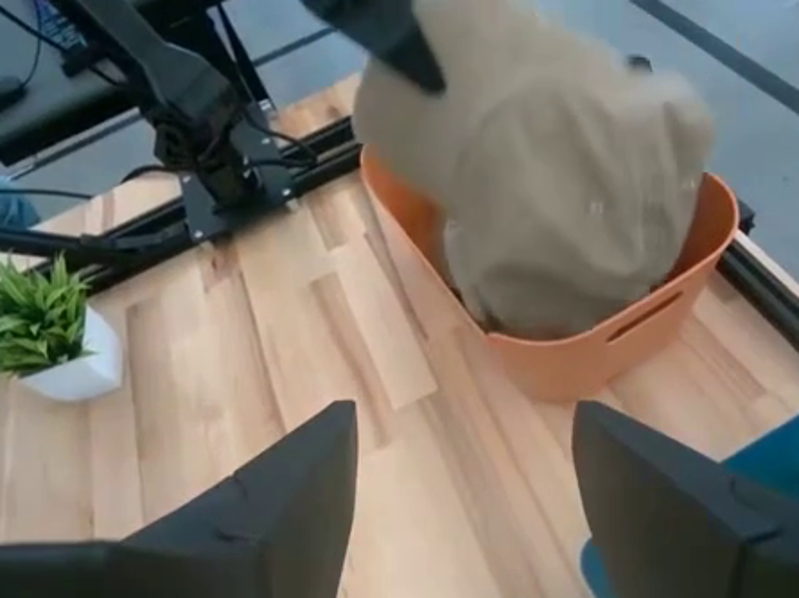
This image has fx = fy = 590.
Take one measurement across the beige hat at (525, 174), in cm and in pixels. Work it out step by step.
Real size ≈ 22.6 cm
Endpoints: (358, 96), (680, 247)
Size in the image = √((680 - 358)² + (247 - 96)²) = 356 px
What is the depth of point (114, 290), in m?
0.663
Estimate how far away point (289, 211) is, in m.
0.662
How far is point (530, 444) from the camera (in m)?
0.443
